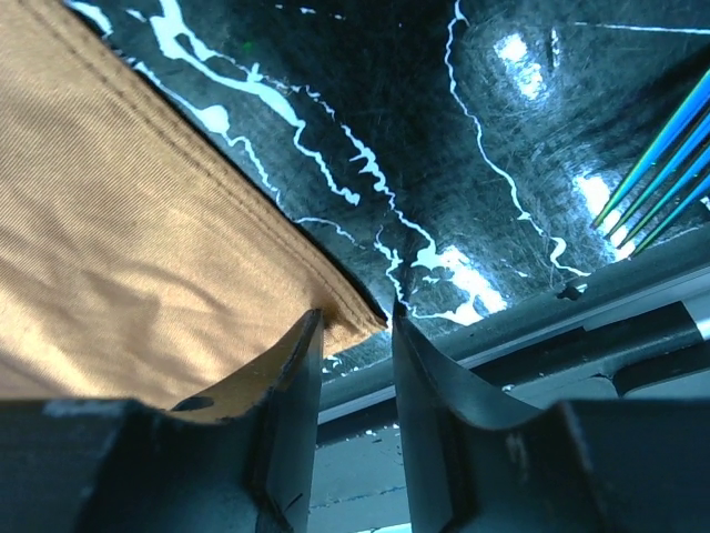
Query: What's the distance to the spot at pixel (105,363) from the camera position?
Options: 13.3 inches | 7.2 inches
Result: 7.2 inches
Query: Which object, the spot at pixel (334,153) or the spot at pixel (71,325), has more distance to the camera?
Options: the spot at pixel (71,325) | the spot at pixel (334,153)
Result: the spot at pixel (71,325)
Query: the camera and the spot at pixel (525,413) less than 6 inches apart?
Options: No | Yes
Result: Yes
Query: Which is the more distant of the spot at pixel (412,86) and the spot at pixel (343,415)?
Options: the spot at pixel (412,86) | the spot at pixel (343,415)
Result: the spot at pixel (343,415)
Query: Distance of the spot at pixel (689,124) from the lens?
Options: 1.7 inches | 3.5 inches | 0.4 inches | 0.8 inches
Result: 3.5 inches
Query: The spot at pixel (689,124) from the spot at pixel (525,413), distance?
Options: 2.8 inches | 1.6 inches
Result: 2.8 inches
